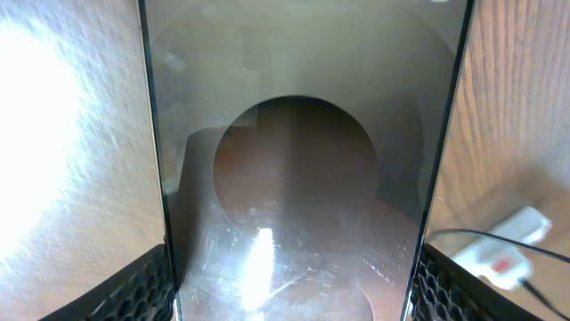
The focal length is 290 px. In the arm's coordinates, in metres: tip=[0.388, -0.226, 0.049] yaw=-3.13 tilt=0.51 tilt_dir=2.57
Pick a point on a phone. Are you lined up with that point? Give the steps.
Phone: at (301, 86)
Going straight down, the gripper lands at: (284, 263)
Gap right in the picture ≈ 0.010 m
Gap up in the picture ≈ 0.056 m
Picture right, in the arm's axes = (cos(yaw), sin(yaw)) = (cos(-3.13), sin(-3.13)) = (-1.000, -0.012)
Picture up, in the arm's axes = (-sin(yaw), cos(yaw)) = (0.012, -1.000)
Move = gap right * picture right + gap up * picture up = 0.010 * (-1.000, -0.012) + 0.056 * (0.012, -1.000) = (-0.009, -0.056) m
Target = tip + move = (0.388, -0.226) + (-0.009, -0.056) = (0.379, -0.282) m
Distance to move = sqrt((-0.009)^2 + (-0.056)^2) = 0.057 m
Lined up (within 0.02 m)? 0.057 >= 0.02, so no
